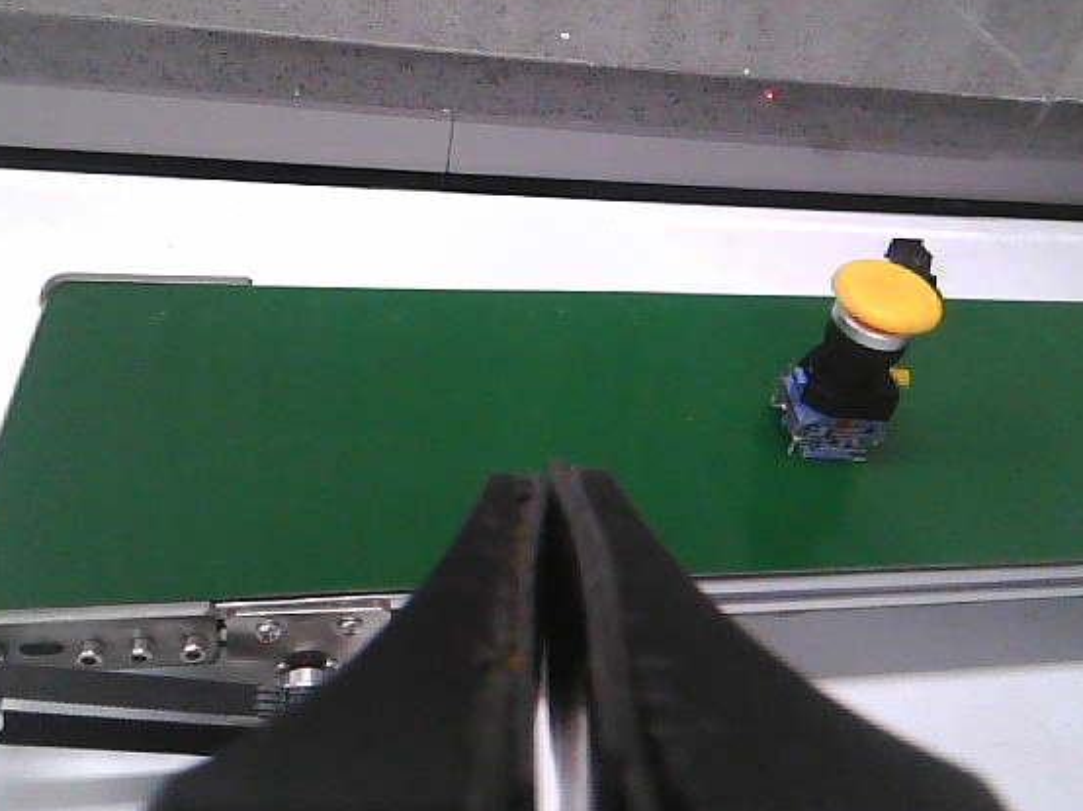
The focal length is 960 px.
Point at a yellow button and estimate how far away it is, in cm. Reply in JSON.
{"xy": [880, 294], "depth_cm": 33.5}
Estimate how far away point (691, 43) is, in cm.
59.4
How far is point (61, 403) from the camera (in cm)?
34.0
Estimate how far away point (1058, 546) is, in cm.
35.7
